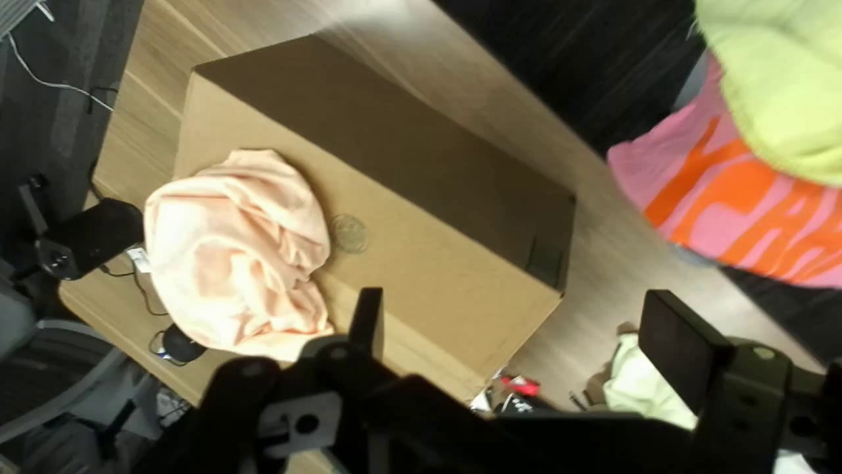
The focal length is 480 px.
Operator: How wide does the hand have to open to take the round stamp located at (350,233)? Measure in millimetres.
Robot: 43 mm.
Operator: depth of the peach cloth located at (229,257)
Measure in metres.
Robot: 0.54 m.
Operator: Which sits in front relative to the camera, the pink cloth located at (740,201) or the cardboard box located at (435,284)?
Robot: The pink cloth.
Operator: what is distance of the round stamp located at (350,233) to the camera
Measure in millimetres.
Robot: 547 mm.
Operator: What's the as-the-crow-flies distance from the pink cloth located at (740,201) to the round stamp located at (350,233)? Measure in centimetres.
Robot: 37 cm.
